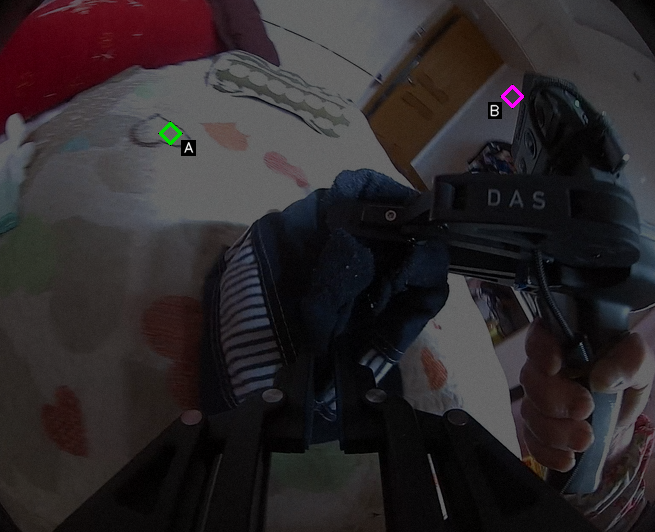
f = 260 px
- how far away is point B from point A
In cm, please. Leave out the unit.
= 315
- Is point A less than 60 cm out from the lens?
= Yes.
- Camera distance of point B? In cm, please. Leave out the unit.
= 185
